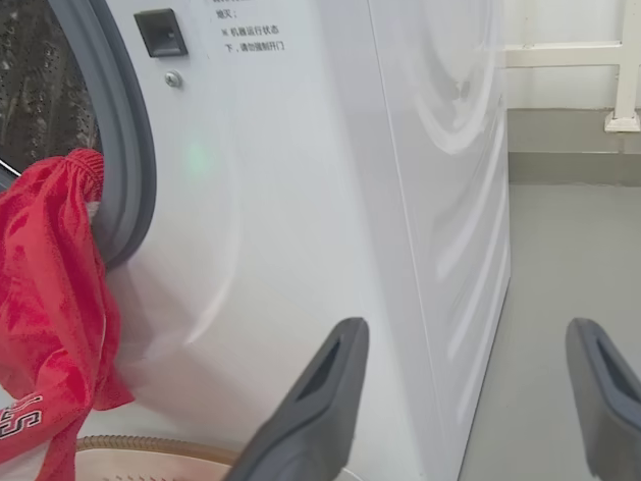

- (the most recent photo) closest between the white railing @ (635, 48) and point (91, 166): point (91, 166)
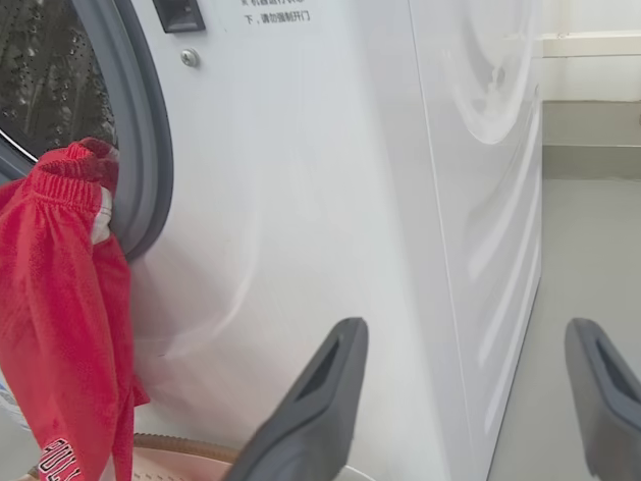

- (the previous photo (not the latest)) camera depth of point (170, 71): 274 mm
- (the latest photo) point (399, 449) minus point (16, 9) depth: -247 mm
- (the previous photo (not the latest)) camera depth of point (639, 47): 785 mm
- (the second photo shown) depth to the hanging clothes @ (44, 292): 341 mm
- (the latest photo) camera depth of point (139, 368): 430 mm
